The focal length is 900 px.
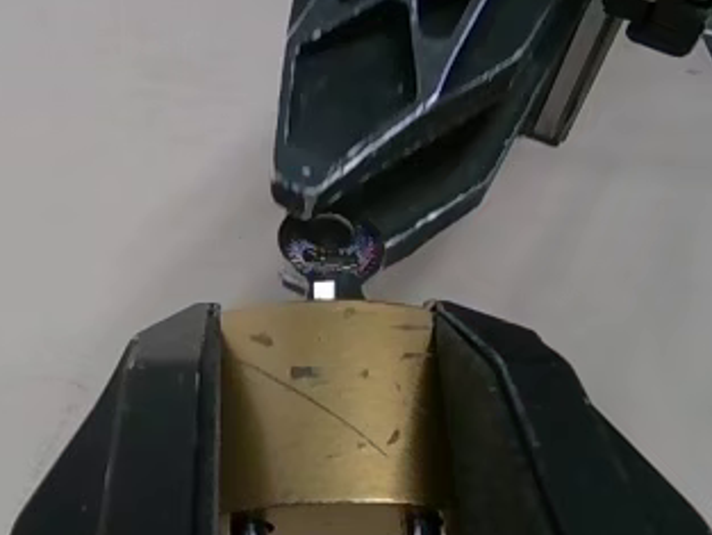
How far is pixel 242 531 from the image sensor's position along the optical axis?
0.284 feet

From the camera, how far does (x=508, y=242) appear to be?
0.272 m

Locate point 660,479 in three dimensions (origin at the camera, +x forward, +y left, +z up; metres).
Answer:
(0.071, -0.023, -0.016)

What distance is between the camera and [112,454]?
2.70 inches

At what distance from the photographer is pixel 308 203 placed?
0.097m

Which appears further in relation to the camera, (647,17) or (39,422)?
(39,422)

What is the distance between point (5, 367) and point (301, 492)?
15.0cm

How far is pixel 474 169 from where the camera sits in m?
0.102

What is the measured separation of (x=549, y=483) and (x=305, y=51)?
0.172 ft

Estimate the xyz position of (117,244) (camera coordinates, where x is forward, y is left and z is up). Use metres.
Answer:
(0.241, 0.065, 0.006)

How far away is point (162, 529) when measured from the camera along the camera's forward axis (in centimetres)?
6.2

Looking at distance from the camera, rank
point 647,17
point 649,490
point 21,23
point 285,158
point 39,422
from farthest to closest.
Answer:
point 21,23, point 39,422, point 647,17, point 285,158, point 649,490

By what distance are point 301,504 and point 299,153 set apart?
36 mm

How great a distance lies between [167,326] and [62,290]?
15.0 centimetres

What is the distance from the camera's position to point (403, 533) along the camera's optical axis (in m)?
0.089

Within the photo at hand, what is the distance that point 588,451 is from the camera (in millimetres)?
71

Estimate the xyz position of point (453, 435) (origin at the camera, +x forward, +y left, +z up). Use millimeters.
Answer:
(89, -9, -16)

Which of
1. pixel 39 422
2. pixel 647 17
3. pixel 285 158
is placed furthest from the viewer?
pixel 39 422

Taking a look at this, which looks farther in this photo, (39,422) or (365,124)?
(39,422)

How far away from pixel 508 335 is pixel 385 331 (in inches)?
0.50

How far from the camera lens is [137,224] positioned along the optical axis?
0.247 metres

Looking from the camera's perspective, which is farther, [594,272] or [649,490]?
[594,272]
